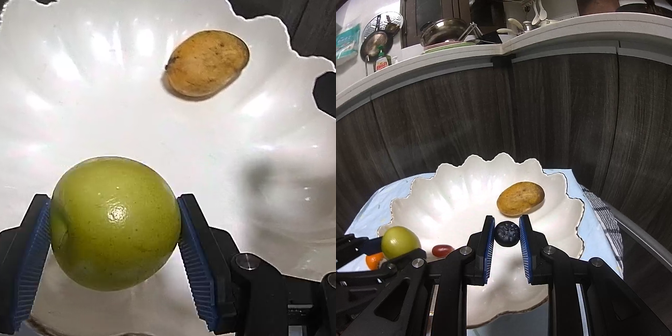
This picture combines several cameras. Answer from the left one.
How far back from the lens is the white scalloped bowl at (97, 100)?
9.5 in

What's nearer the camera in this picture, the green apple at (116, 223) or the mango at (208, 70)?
the green apple

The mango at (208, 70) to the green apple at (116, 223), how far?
7.1 in

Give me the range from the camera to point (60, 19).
9.0 in

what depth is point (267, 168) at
9.1 in

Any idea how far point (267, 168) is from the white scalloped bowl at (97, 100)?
5.6 in

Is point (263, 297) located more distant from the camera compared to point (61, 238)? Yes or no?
no

